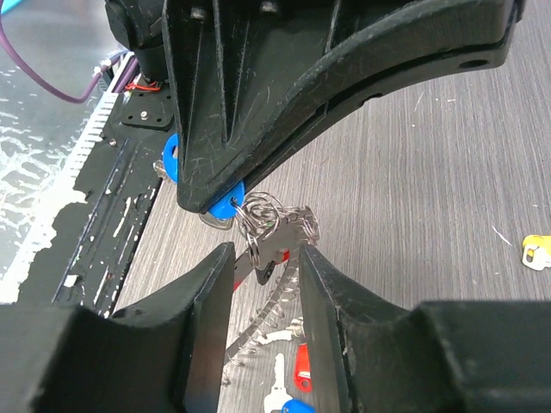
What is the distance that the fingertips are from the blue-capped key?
2.9 centimetres.
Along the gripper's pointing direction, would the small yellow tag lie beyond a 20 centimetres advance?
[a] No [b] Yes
a
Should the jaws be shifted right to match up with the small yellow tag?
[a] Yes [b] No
a
